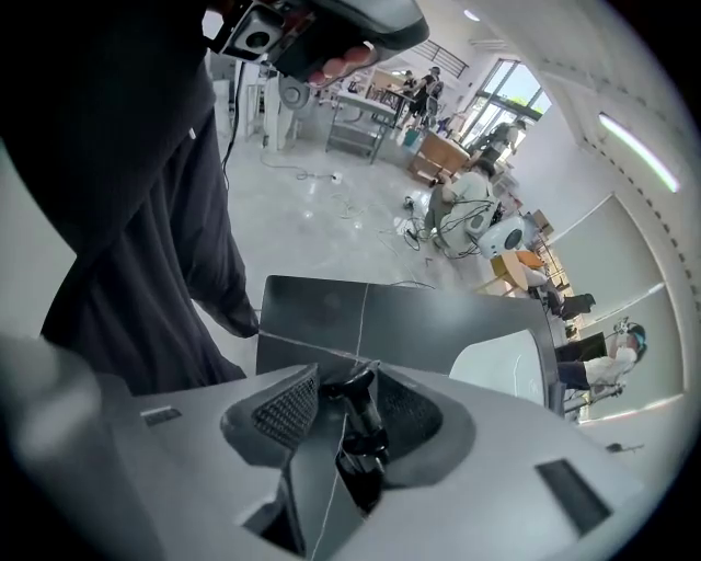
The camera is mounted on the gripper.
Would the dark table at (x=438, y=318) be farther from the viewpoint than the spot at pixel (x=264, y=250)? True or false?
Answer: False
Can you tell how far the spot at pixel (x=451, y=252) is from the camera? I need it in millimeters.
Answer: Approximately 1627 mm
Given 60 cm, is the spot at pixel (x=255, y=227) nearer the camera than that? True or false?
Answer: False
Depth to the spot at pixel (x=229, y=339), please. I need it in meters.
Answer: Approximately 0.746 m
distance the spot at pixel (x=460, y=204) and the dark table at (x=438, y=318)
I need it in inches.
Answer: Approximately 48.8 in
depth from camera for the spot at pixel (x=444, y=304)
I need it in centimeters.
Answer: Approximately 20.6 cm
